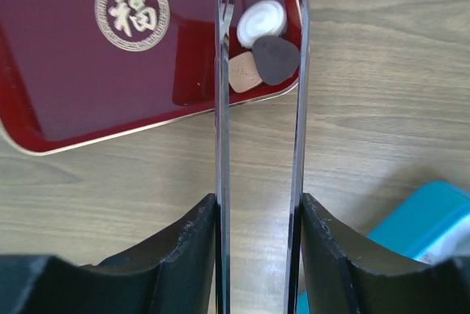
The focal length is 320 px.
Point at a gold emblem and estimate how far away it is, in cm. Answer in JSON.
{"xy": [132, 6], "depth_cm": 23.1}
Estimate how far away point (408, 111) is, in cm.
24.0
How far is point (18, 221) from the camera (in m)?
0.276
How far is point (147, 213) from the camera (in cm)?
26.8
